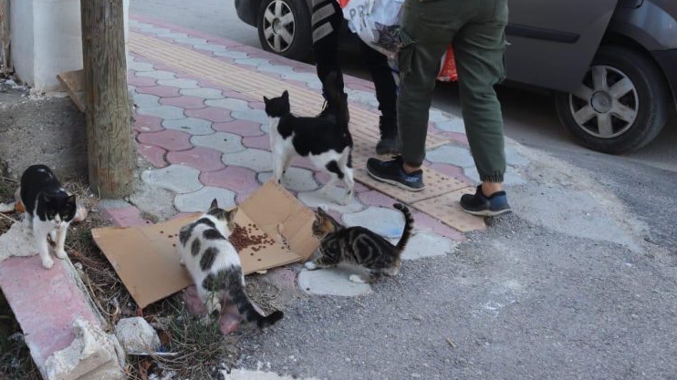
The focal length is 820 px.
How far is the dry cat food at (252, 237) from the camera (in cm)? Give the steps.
Opposite edges: (231, 241), (274, 239)
Real size ~ 18.7 cm
Size in the image = sqrt((274 - 231)**2 + (241 - 239)**2) = 43 px
Depth = focal length * real size / size in the image = 820 * 18.7 / 43 = 356.6 cm
